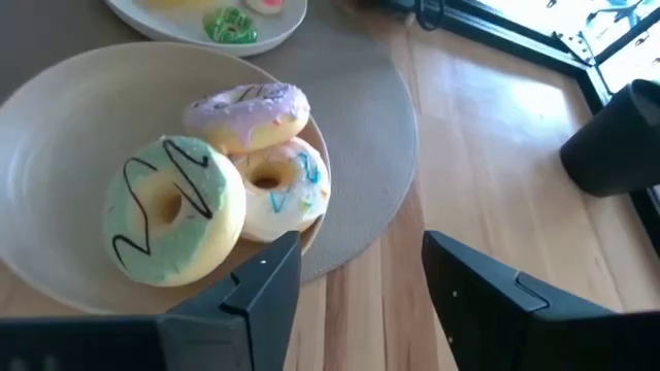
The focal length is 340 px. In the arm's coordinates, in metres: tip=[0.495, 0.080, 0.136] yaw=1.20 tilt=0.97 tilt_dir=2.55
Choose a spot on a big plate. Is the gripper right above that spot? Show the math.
Big plate: pixel (46, 155)
Spot straight below the gripper: (290, 323)
Gap right in the image ≈ -0.163 m
Gap up in the image ≈ 0.083 m
Image right, in the arm's axes = (cos(yaw), sin(yaw)) = (cos(1.20), sin(1.20)) = (0.362, 0.932)
Image up, in the arm's axes = (-sin(yaw), cos(yaw)) = (-0.932, 0.362)
Move = gap right * image right + gap up * image up = -0.163 * (0.362, 0.932) + 0.083 * (-0.932, 0.362) = (-0.136, -0.122) m
Goal = tip + move = (0.495, 0.080) + (-0.136, -0.122) = (0.359, -0.042) m
Distance to move = sqrt((-0.136)^2 + (-0.122)^2) = 0.183 m
Lined up (within 0.02 m)? 0.183 >= 0.02, so no
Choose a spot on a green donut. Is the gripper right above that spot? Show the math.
Green donut: pixel (169, 210)
Spot straight below the gripper: (290, 323)
Gap right in the image ≈ -0.080 m
Gap up in the image ≈ 0.044 m
Image right, in the arm's axes = (cos(yaw), sin(yaw)) = (cos(1.20), sin(1.20)) = (0.362, 0.932)
Image up, in the arm's axes = (-sin(yaw), cos(yaw)) = (-0.932, 0.362)
Move = gap right * image right + gap up * image up = -0.080 * (0.362, 0.932) + 0.044 * (-0.932, 0.362) = (-0.070, -0.059) m
Goal = tip + move = (0.495, 0.080) + (-0.070, -0.059) = (0.425, 0.021) m
Distance to move = sqrt((-0.070)^2 + (-0.059)^2) = 0.092 m
Lined up (within 0.02 m)? 0.092 >= 0.02, so no
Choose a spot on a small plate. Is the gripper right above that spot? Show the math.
Small plate: pixel (291, 24)
Spot straight below the gripper: (290, 323)
Gap right in the image ≈ -0.028 m
Gap up in the image ≈ 0.276 m
Image right, in the arm's axes = (cos(yaw), sin(yaw)) = (cos(1.20), sin(1.20)) = (0.362, 0.932)
Image up, in the arm's axes = (-sin(yaw), cos(yaw)) = (-0.932, 0.362)
Move = gap right * image right + gap up * image up = -0.028 * (0.362, 0.932) + 0.276 * (-0.932, 0.362) = (-0.267, 0.074) m
Goal = tip + move = (0.495, 0.080) + (-0.267, 0.074) = (0.228, 0.154) m
Distance to move = sqrt((-0.267)^2 + 0.074^2) = 0.277 m
Lined up (within 0.02 m)? 0.277 >= 0.02, so no
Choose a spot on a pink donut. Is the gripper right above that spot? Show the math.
Pink donut: pixel (253, 103)
Spot straight below the gripper: (290, 323)
Gap right in the image ≈ -0.047 m
Gap up in the image ≈ 0.107 m
Image right, in the arm's axes = (cos(yaw), sin(yaw)) = (cos(1.20), sin(1.20)) = (0.362, 0.932)
Image up, in the arm's axes = (-sin(yaw), cos(yaw)) = (-0.932, 0.362)
Move = gap right * image right + gap up * image up = -0.047 * (0.362, 0.932) + 0.107 * (-0.932, 0.362) = (-0.117, -0.005) m
Goal = tip + move = (0.495, 0.080) + (-0.117, -0.005) = (0.378, 0.075) m
Distance to move = sqrt((-0.117)^2 + (-0.005)^2) = 0.117 m
Lined up (within 0.02 m)? 0.117 >= 0.02, so no
